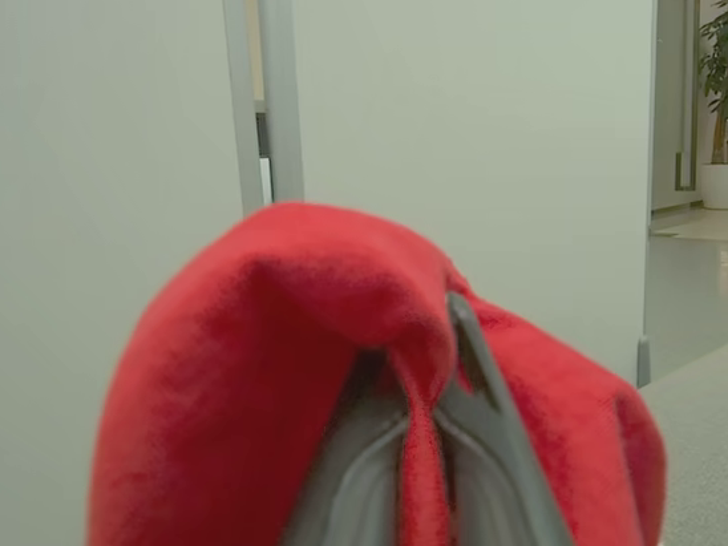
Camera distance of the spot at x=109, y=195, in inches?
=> 25.7 in
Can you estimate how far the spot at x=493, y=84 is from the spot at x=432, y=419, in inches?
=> 40.1 in
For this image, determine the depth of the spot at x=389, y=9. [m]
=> 0.868 m
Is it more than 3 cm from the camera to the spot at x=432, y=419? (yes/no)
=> yes
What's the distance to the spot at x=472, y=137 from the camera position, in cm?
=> 100.1 cm
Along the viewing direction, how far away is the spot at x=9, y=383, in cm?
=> 60.7 cm
